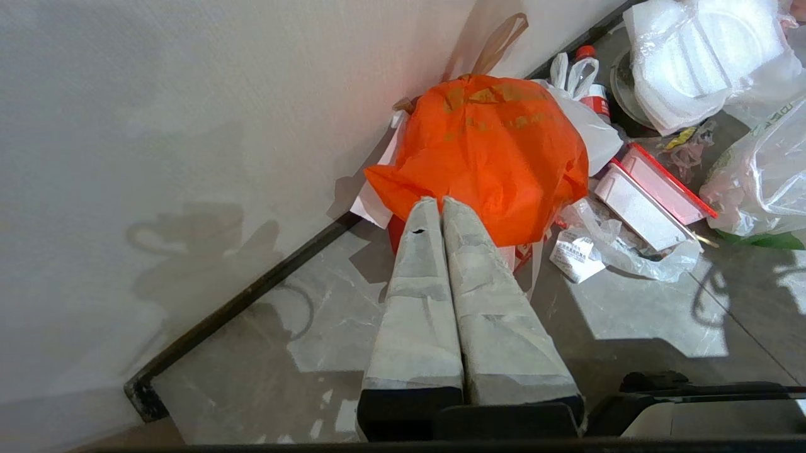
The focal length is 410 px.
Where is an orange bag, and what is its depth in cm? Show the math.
Location: (491, 151)
Opposite edges: (418, 101), (546, 228)
Span in the image = sqrt((546 - 418)^2 + (228 - 101)^2) = 180 px
Real span ≈ 19.4 cm
Distance from the camera = focal length * real span / span in the image = 410 * 19.4 / 180 = 44.2 cm
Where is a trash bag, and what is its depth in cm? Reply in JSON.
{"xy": [754, 187], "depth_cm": 58.0}
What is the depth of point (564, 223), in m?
0.663
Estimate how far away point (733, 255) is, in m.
0.695
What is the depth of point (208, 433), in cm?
63.4
